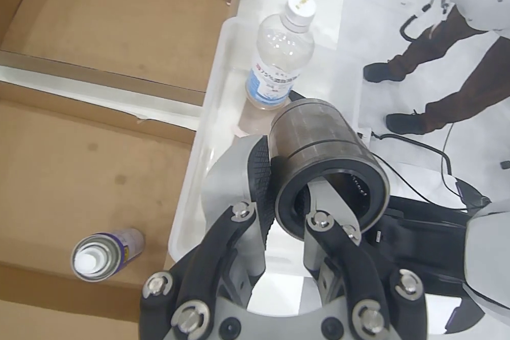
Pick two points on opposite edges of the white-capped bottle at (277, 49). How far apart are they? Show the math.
Real size ≈ 6.4 cm
Endpoints: (256, 45), (311, 57)
Apparent size = √((311 − 256)² + (57 − 45)²) = 56 px
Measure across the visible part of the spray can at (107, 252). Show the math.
Real size ≈ 4.1 cm
Endpoints: (98, 233), (117, 272)
Apparent size = √((117 − 98)² + (272 − 233)²) = 43 px
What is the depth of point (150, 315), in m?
0.066
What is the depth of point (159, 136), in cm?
34.5
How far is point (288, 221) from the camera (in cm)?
12.3
